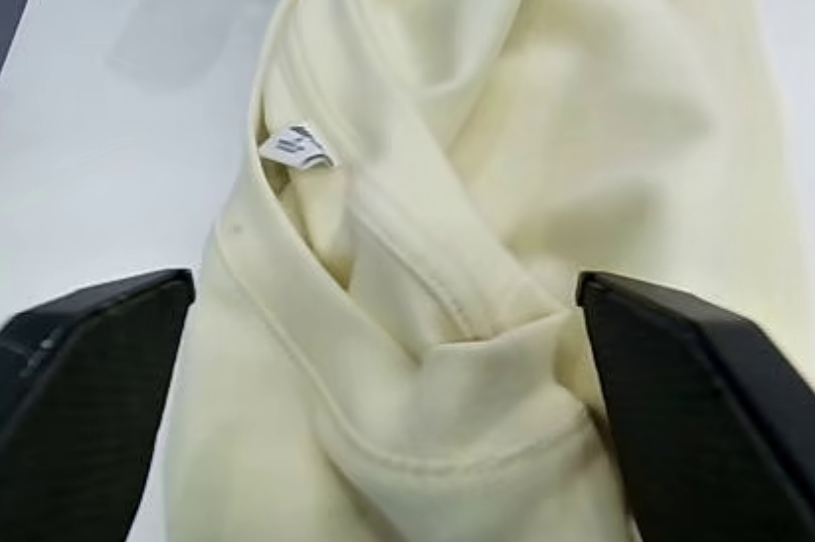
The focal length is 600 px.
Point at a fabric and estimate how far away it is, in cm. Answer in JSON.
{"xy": [525, 64], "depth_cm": 14.4}
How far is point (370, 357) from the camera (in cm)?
10.8
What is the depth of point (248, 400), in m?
0.12
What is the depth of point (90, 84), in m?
0.20
